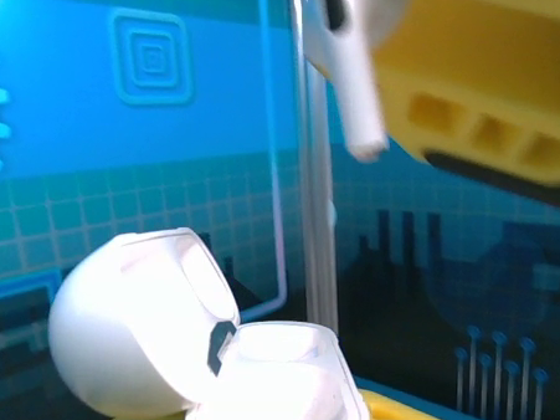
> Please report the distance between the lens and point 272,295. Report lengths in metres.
0.804 m
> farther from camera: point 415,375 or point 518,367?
Point 415,375
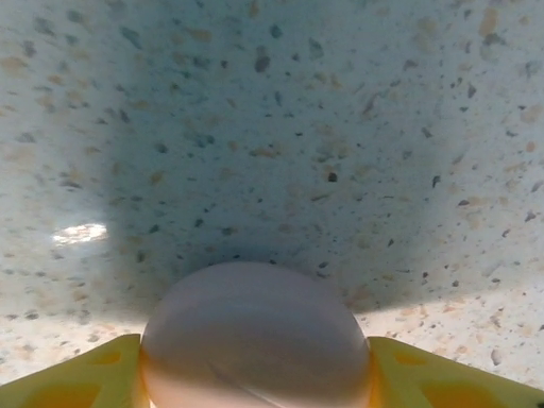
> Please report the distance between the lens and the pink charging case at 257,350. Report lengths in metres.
0.080 m
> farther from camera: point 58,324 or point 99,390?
Point 58,324
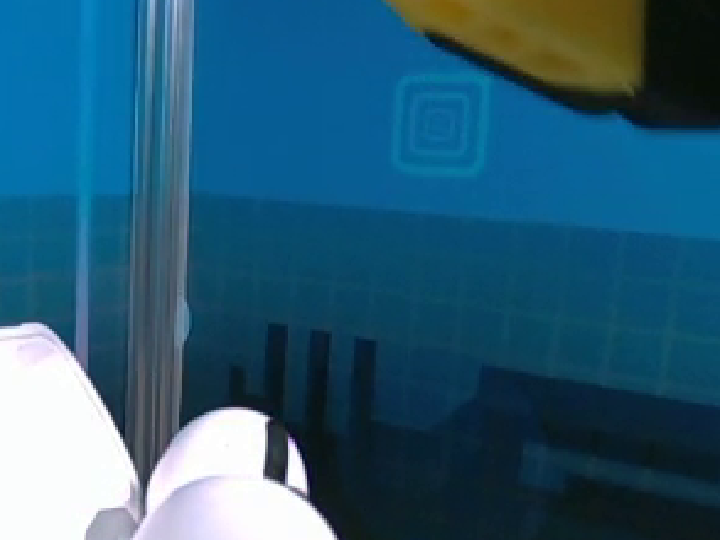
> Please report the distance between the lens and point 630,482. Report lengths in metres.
0.702 m
